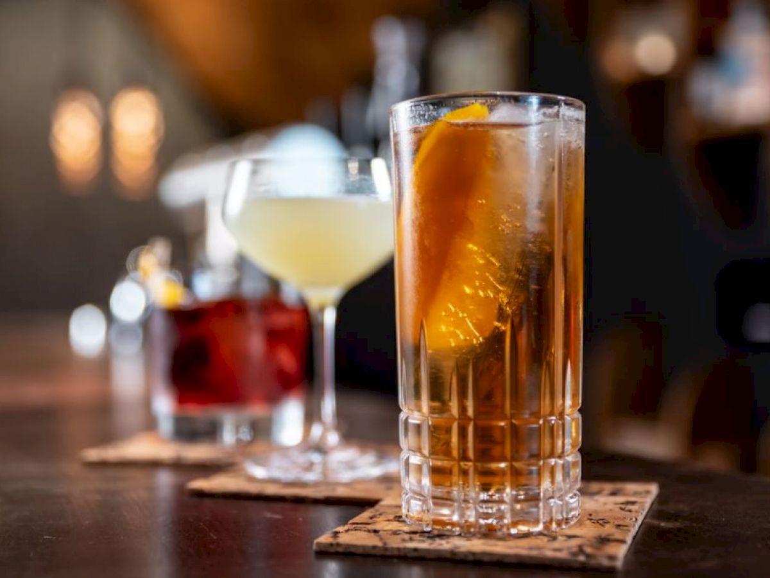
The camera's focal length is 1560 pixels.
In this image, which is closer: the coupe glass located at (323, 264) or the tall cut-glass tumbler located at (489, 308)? The tall cut-glass tumbler
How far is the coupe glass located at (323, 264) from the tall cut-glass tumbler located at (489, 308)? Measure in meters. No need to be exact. Roughly 0.23 m
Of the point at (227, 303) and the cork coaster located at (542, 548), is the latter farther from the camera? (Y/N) N
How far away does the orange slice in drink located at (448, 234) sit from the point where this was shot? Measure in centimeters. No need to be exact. Roughly 53 cm
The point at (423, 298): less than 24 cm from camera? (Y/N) N
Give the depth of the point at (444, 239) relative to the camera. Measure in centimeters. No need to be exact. Roughly 54 cm
